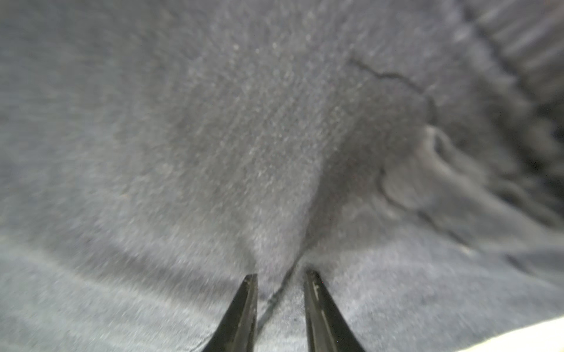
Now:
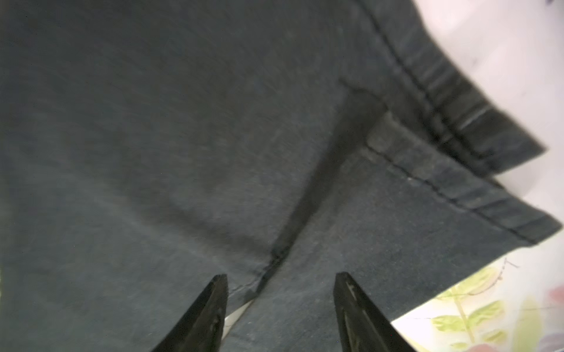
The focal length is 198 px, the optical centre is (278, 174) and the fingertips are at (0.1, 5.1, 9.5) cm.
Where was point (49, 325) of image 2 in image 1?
out of view
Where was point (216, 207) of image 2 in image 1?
[179, 250]
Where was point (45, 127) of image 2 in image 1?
out of view
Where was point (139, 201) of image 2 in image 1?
[71, 252]
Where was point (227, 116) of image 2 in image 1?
[169, 131]
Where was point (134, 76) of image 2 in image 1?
out of view
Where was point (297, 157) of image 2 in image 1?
[285, 186]
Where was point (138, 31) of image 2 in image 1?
out of view
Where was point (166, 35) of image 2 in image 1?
out of view
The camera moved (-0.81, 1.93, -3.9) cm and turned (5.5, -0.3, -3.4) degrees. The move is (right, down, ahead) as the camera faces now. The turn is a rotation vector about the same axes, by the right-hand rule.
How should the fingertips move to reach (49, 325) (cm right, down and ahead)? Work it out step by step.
In image 1: out of view, so can't triangulate
Estimated depth ≈ 18.8 cm
Right of the camera ≈ -21.9 cm
Down from the camera ≈ 13.5 cm
From the fingertips = (right, down, depth) - fingertips = (-21.9, 13.5, 18.8) - (0.1, 5.1, 9.5) = (-22.0, 8.4, 9.3) cm
Between the fingers? no
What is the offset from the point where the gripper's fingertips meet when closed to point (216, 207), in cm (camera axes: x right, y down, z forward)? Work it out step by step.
In image 1: (179, 250)
Lens distortion: small
Corrected for the turn = (179, 250) rotated by (-5.5, 0.3, 3.4) degrees = (171, 266)
Disparity in y = 266 - 207 = 59 px
Pixels from centre = 266 - 174 = 92 px
Depth = (focal length × move down - pixels from centre × move ahead) / disparity = (198 × 1.93 - 92 × (-3.9)) / 59 = (382.14 - (-358.8)) / 59 = 740.94 / 59 = 12.6 cm
Right of the camera = (x - centre x) × depth / focal length = (216 - 278) × 12.6 / 198 = -3.9 cm
Down from the camera = (y - centre y) × depth / focal length = (207 - 174) × 12.6 / 198 = 2.1 cm
From the fingertips = (right, down, depth) - fingertips = (-3.9, 2.1, 12.6) - (0.1, 5.1, 9.5) = (-4.0, -3.0, 3.1) cm
Between the fingers? no
